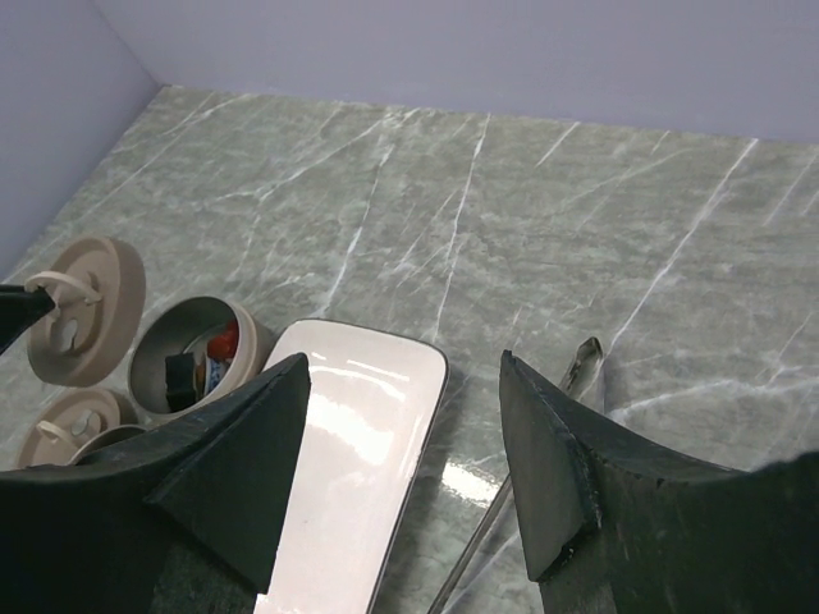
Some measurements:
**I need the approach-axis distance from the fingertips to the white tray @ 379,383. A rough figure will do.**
~12cm

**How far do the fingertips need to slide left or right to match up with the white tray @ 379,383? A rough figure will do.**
left 3cm

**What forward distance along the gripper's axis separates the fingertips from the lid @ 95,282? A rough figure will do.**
~16cm

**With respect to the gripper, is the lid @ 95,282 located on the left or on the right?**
left

